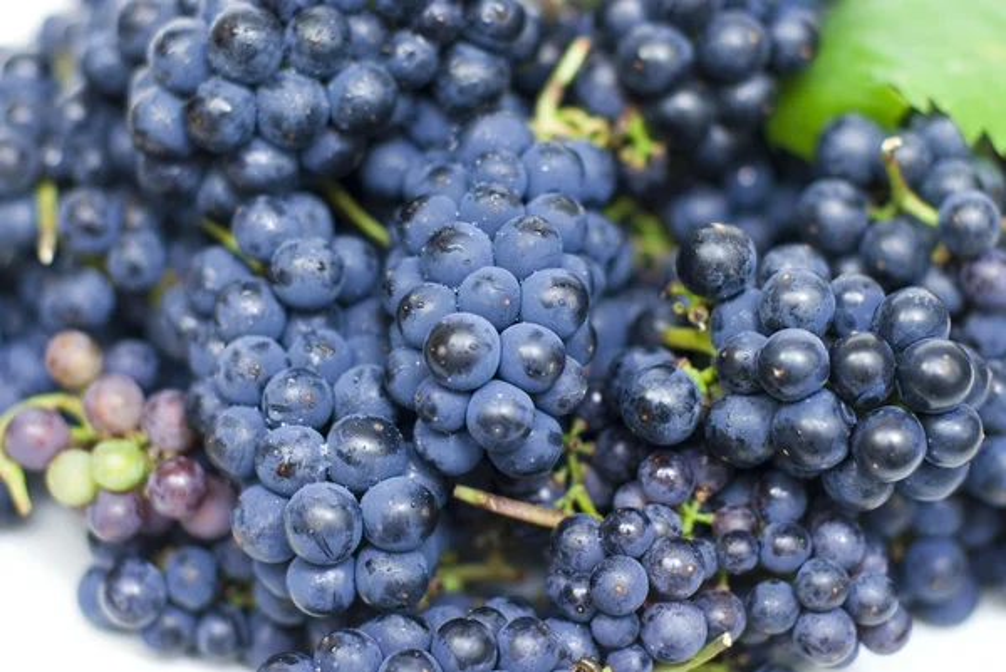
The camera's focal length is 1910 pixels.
Can you estimate how wide the grape seen at column 814, row 431 actually is (centimetres)? Answer in a sentence. The grape seen at column 814, row 431 is roughly 1.6 cm across.
From this photo, how wide is the pink grape seen at column 176, row 488 (centimetres)? Answer in a sentence. The real-world width of the pink grape seen at column 176, row 488 is close to 1.2 cm.
Give me the width of the grape stem seen at column 508, row 506, please. [centimetres] Answer in a sentence. The real width of the grape stem seen at column 508, row 506 is roughly 0.3 cm.
